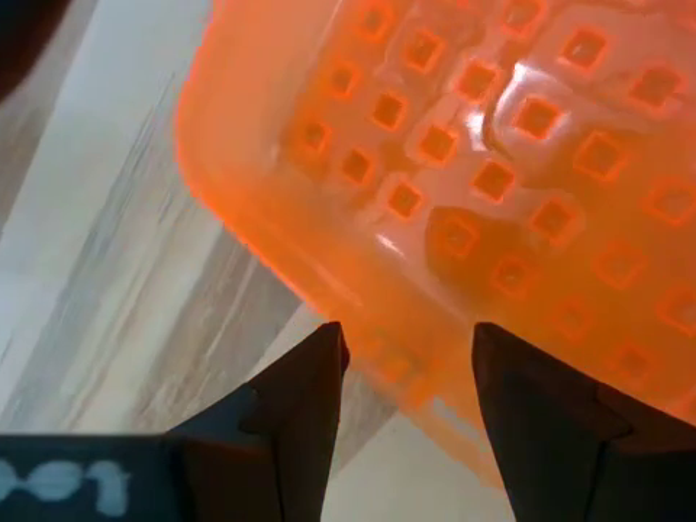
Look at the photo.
Tell me the depth offset from the point at (664, 109) to the point at (21, 118). 10.2 centimeters
The point at (219, 170) is how far from the camera? 15.1 centimeters
Please verify whether the lens is less than 4 centimeters from the point at (632, 184). nope
